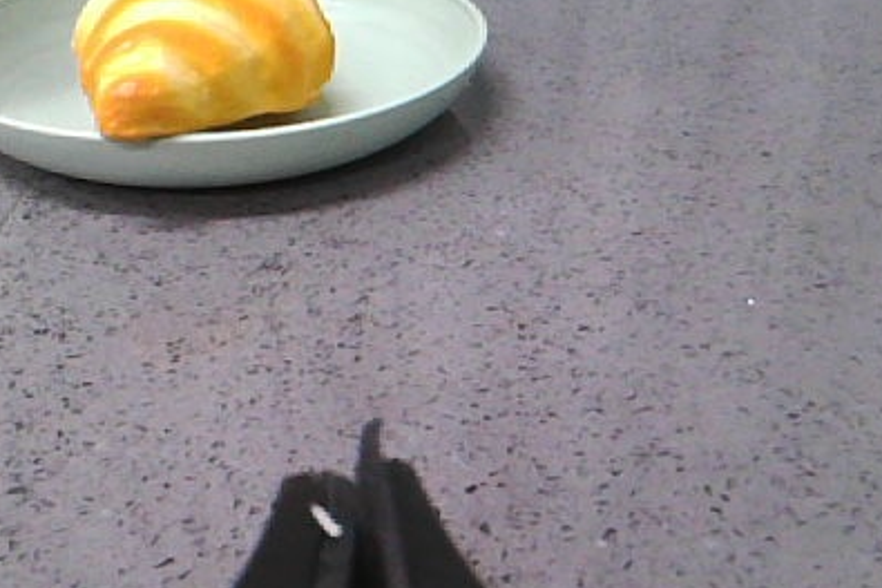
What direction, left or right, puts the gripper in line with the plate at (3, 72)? Left
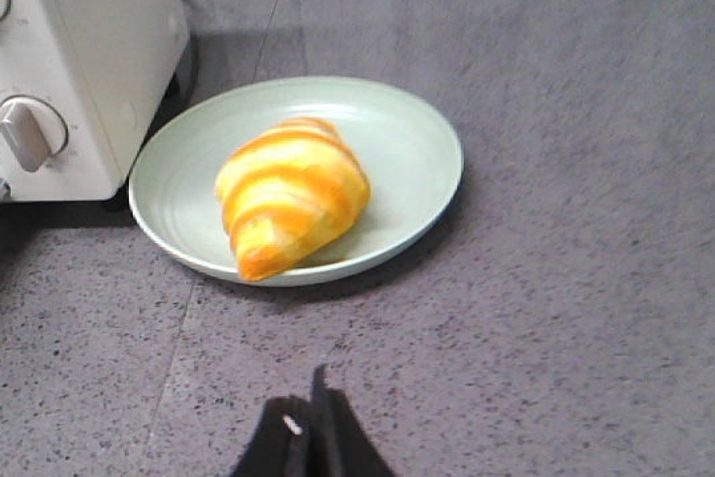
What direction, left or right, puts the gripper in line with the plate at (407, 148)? Right
